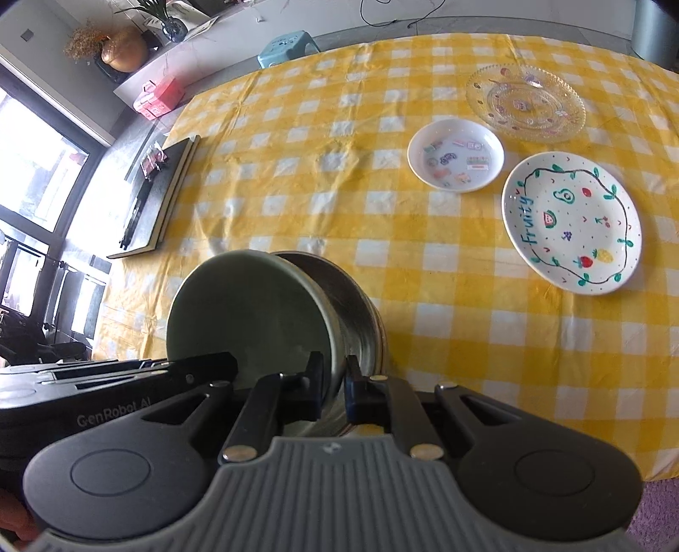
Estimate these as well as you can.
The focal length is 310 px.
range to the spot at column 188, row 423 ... 6.4cm.
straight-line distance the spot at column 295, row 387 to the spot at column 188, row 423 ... 3.9cm.
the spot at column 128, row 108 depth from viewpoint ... 172.7cm.
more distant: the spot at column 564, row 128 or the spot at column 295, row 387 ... The spot at column 564, row 128.
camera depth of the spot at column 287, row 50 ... 94.7cm.
